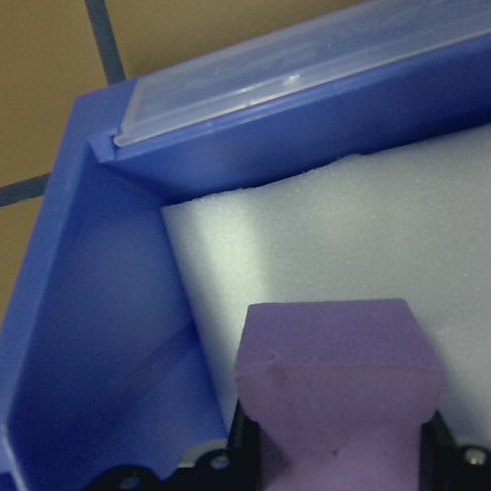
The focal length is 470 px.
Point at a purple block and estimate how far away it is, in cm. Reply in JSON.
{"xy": [337, 382], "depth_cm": 12.7}
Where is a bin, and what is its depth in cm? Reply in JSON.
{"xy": [89, 338], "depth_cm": 14.8}
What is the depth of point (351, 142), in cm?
18.8
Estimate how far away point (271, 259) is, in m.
0.206
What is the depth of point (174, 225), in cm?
20.8
